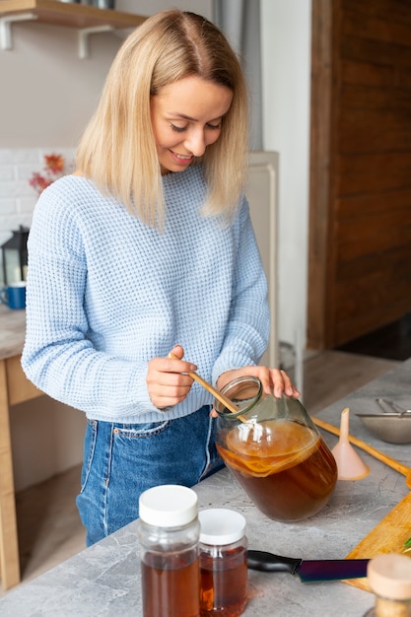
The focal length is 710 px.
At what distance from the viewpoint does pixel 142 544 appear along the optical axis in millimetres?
722

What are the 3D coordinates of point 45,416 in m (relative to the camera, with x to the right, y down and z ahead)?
(-0.64, 0.43, 2.86)

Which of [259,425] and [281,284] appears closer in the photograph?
[259,425]

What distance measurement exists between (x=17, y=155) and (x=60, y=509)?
133 cm

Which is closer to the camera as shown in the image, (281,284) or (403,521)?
(403,521)

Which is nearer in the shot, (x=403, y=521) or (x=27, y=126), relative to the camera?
(x=403, y=521)

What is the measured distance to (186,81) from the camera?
1.11 metres

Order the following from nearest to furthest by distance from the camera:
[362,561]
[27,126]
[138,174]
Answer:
[362,561], [138,174], [27,126]

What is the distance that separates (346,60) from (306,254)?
3.90ft

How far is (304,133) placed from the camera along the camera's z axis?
14.1 ft

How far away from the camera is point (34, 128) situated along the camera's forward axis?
2680 mm

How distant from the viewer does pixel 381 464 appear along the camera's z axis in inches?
46.4

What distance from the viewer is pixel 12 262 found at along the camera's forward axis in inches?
97.8

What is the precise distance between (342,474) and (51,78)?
213cm

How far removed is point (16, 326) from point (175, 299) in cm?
101

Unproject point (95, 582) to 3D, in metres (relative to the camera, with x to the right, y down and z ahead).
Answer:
(-0.13, 0.33, 0.86)

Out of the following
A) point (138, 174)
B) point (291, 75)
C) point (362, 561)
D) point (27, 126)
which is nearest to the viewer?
point (362, 561)

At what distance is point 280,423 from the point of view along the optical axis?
0.94 metres

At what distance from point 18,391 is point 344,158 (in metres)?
3.01

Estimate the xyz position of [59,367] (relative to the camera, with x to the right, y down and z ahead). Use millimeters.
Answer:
(-228, 92, 1111)

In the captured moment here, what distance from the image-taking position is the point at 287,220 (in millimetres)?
4461

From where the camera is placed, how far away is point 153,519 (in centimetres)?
69

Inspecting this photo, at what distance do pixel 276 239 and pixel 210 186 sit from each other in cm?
202
